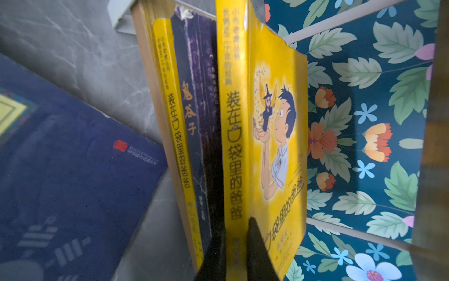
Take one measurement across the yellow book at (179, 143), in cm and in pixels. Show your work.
Physical size ≈ 15.5 cm
Opposite edges: (161, 18), (196, 260)
Size in pixels = sqrt((196 - 161)^2 + (260 - 18)^2) = 245 px
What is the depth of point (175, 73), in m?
0.091
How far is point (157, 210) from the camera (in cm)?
13.6
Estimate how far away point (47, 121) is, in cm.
7.5
